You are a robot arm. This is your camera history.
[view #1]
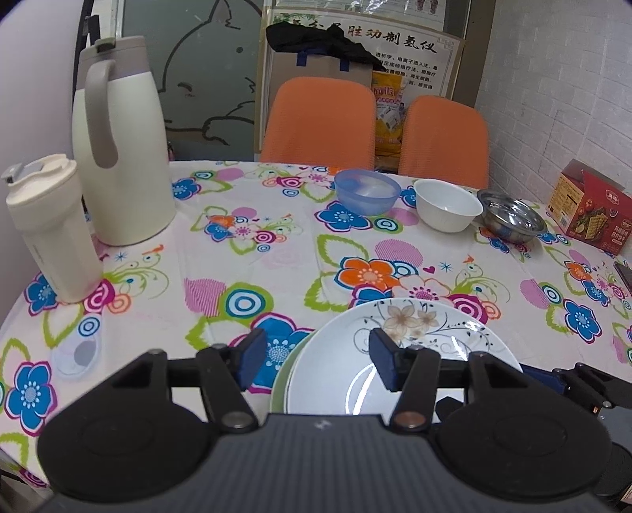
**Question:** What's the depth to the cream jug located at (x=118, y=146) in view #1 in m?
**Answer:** 0.236 m.

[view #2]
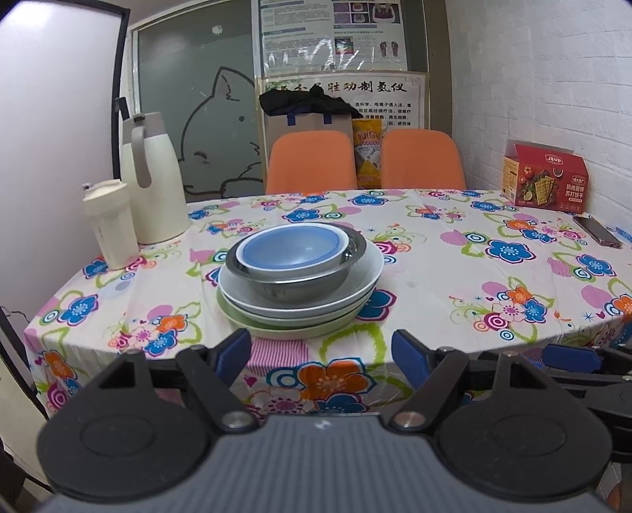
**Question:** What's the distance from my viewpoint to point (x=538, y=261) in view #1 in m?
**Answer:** 0.396 m.

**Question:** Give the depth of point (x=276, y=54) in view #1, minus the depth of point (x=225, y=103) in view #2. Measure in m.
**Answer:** -0.494 m.

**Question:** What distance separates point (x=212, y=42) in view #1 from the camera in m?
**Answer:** 1.044 m.

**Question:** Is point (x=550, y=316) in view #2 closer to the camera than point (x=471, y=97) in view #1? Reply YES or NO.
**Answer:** YES.

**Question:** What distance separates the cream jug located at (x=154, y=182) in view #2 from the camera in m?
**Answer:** 0.459 m.

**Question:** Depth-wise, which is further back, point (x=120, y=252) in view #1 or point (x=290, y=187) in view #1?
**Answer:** Point (x=290, y=187) in view #1.

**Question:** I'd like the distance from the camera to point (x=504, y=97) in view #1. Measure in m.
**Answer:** 0.965 m.

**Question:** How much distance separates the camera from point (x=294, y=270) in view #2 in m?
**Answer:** 0.249 m.

